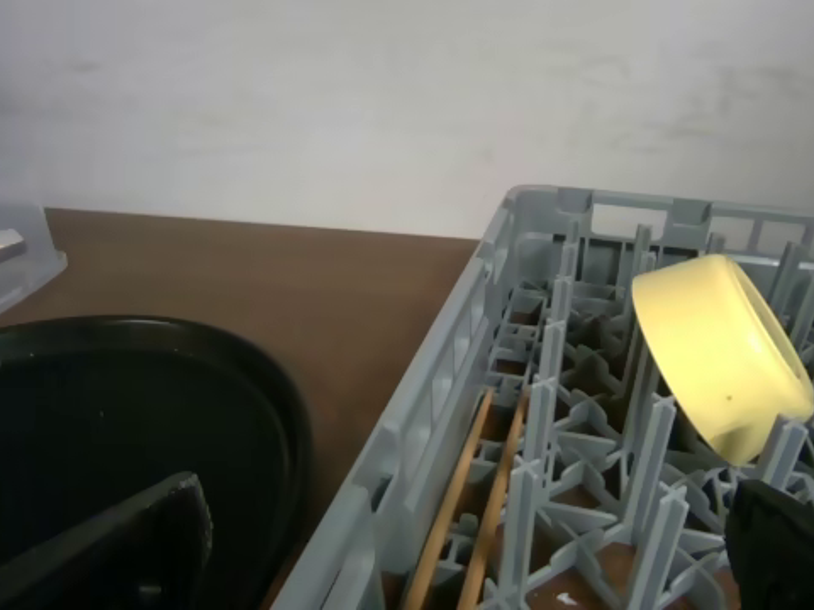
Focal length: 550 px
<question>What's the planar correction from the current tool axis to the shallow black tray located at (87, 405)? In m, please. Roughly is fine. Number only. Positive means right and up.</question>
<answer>-0.26, -0.15</answer>
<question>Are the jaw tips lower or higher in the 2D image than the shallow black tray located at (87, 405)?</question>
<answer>lower</answer>
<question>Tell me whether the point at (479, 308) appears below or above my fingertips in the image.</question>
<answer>above</answer>
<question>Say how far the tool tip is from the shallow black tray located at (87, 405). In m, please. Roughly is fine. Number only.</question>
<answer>0.38</answer>
